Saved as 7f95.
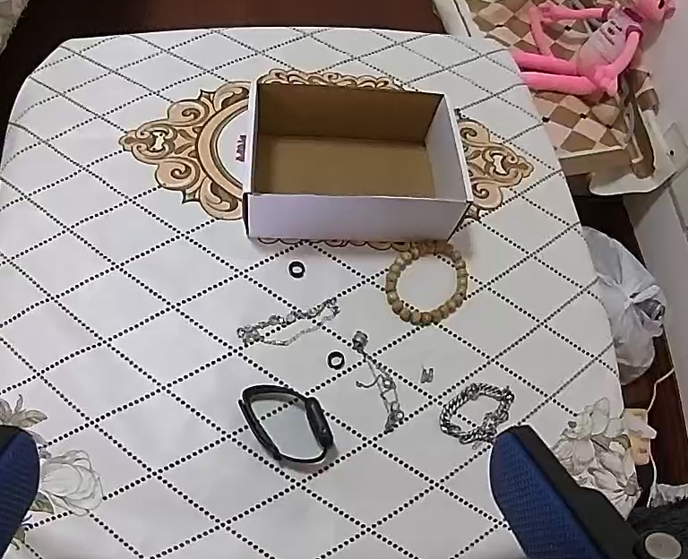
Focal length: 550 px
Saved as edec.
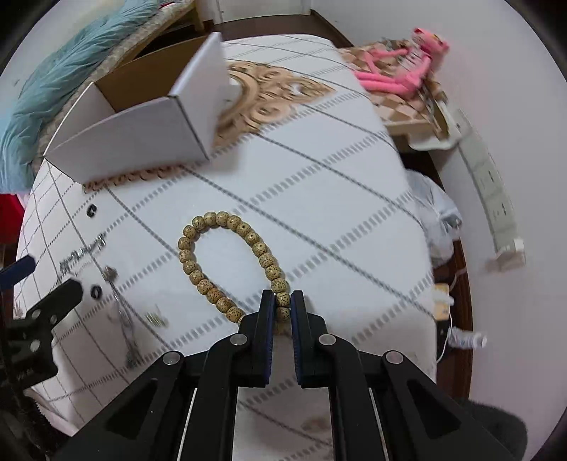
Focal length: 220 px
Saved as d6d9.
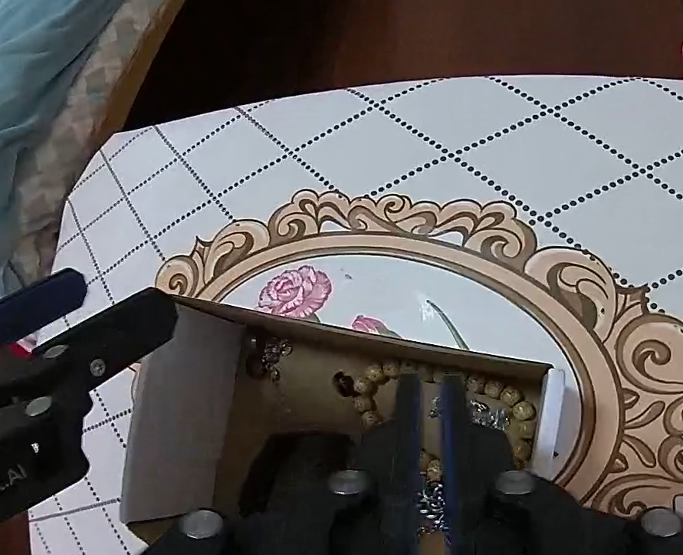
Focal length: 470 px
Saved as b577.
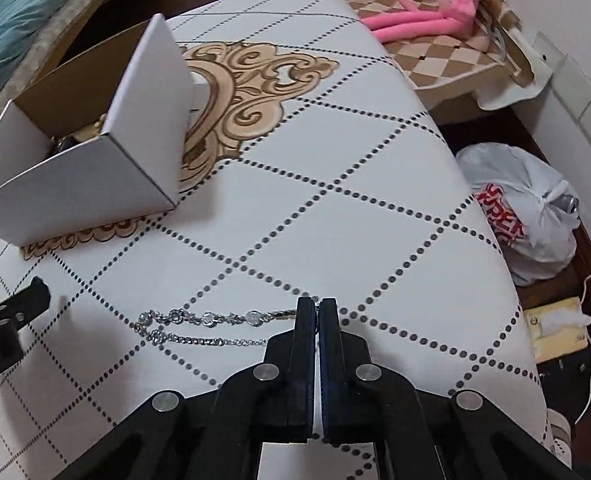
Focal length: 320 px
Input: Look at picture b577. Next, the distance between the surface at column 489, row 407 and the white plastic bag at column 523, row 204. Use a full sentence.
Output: The white plastic bag at column 523, row 204 lies at a distance from the surface at column 489, row 407 of about 453 millimetres.
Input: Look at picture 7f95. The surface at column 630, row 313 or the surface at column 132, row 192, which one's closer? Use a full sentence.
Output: Of the surface at column 132, row 192 and the surface at column 630, row 313, the lower depth value goes to the surface at column 132, row 192.
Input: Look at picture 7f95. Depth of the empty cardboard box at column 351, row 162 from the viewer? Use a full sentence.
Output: From the lens, the empty cardboard box at column 351, row 162 is about 506 millimetres away.
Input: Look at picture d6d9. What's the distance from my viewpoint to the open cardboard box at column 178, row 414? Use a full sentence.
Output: Looking through the camera, the open cardboard box at column 178, row 414 is about 224 millimetres away.
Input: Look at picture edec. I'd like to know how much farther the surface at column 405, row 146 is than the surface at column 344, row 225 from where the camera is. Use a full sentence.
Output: From the viewpoint, the surface at column 405, row 146 is farther than the surface at column 344, row 225 by approximately 355 millimetres.
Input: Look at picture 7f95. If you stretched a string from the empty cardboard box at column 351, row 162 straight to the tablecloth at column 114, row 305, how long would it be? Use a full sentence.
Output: The actual distance between the empty cardboard box at column 351, row 162 and the tablecloth at column 114, row 305 is close to 250 millimetres.
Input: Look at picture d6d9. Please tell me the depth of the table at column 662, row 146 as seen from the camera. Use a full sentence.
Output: Looking through the camera, the table at column 662, row 146 is about 201 millimetres away.
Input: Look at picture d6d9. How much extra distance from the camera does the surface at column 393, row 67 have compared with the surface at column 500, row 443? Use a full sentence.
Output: From the viewpoint, the surface at column 393, row 67 is farther than the surface at column 500, row 443 by approximately 763 millimetres.
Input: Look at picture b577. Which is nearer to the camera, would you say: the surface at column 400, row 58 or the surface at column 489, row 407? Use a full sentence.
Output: Of the surface at column 400, row 58 and the surface at column 489, row 407, the shallower in depth is the surface at column 489, row 407.
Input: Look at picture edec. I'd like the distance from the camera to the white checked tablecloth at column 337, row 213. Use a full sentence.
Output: The depth of the white checked tablecloth at column 337, row 213 is 143 millimetres.
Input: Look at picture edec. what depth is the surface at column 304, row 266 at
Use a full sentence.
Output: The distance from the camera to the surface at column 304, row 266 comes out to 134 millimetres.
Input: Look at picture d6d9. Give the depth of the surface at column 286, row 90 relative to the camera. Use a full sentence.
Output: Looking through the camera, the surface at column 286, row 90 is about 949 millimetres away.
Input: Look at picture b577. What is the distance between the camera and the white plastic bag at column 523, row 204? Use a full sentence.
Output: The white plastic bag at column 523, row 204 appears at a camera distance of 394 millimetres.
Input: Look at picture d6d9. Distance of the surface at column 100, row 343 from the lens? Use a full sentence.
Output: The depth at the surface at column 100, row 343 is 124 millimetres.
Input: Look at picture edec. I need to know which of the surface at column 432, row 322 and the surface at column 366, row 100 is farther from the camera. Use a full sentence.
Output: Between the surface at column 432, row 322 and the surface at column 366, row 100, the one lying at greater depth is the surface at column 366, row 100.
